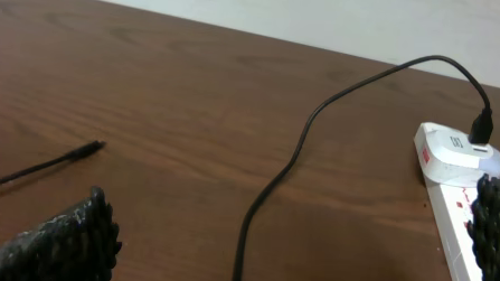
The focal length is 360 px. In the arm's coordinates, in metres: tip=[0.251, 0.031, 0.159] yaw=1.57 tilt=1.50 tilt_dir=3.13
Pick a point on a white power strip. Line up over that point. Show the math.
White power strip: at (451, 198)
Where the gripper would land: below the picture
Error right in the picture ≈ 0.169 m
Error up in the picture ≈ 0.171 m
Picture right, in the arm's axes = (cos(yaw), sin(yaw)) = (cos(1.57), sin(1.57)) = (0.001, 1.000)
Picture up, in the arm's axes = (-sin(yaw), cos(yaw)) = (-1.000, 0.001)
Move = error right × picture right + error up × picture up = 0.169 × (0.001, 1.000) + 0.171 × (-1.000, 0.001) = (-0.171, 0.169) m
New position = tip + move = (0.251, 0.031) + (-0.171, 0.169) = (0.080, 0.200) m
Distance to move = √((-0.171)² + 0.169²) = 0.240 m
Lined up already (within 0.02 m)? 0.240 ≥ 0.02, so no
